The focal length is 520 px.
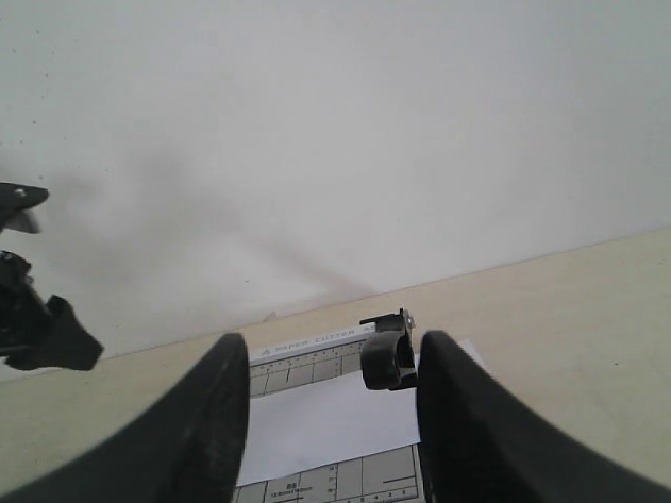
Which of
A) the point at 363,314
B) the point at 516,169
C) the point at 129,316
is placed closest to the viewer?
the point at 516,169

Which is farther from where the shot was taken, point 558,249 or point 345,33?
point 558,249

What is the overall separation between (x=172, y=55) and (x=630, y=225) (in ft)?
1.879

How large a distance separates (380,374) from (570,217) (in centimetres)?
47.7

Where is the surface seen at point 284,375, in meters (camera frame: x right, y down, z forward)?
(-0.053, 0.129, 0.551)

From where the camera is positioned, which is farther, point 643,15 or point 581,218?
point 581,218

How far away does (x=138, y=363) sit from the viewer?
745 mm

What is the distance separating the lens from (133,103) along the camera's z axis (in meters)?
0.599

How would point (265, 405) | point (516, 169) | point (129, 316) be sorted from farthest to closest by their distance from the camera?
point (129, 316) > point (516, 169) > point (265, 405)

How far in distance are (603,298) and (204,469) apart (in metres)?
0.566

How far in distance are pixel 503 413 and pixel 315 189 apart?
567 mm

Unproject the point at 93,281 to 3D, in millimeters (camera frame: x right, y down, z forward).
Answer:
(-330, 40, 721)

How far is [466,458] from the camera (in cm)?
8.7

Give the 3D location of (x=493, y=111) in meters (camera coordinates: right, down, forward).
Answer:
(0.178, -0.158, 0.583)

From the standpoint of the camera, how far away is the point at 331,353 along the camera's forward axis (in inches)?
21.92

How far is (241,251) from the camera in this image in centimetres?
68.7

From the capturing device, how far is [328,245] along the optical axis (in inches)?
26.64

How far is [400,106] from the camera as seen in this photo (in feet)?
1.923

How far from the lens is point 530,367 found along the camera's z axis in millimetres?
501

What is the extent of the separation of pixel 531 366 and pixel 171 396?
0.472 m

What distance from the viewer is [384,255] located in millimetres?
680

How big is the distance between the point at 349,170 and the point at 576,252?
0.303 meters

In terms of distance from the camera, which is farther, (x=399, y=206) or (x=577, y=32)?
(x=399, y=206)
